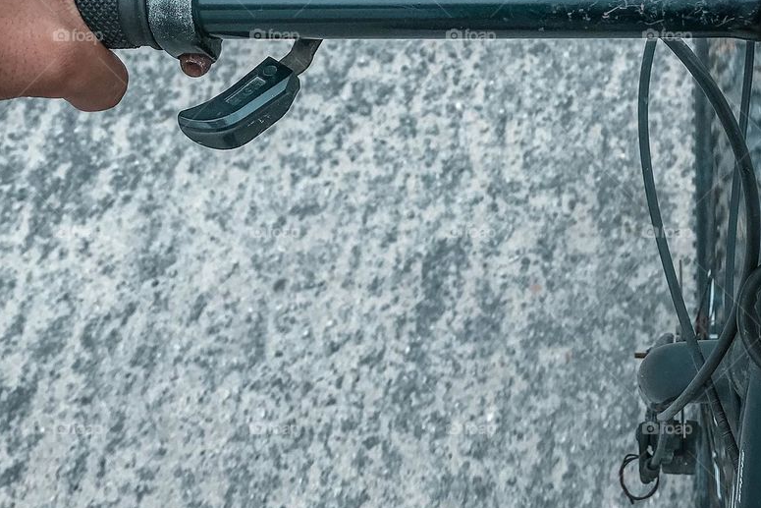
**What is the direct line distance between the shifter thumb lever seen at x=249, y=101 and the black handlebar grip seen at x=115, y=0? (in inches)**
2.3in.

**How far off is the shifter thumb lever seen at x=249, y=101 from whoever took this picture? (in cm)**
43.6cm.

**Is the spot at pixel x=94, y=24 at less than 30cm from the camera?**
Nope.

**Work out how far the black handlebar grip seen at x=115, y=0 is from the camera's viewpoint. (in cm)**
44.8cm.

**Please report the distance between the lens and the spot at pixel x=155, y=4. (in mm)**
442mm.

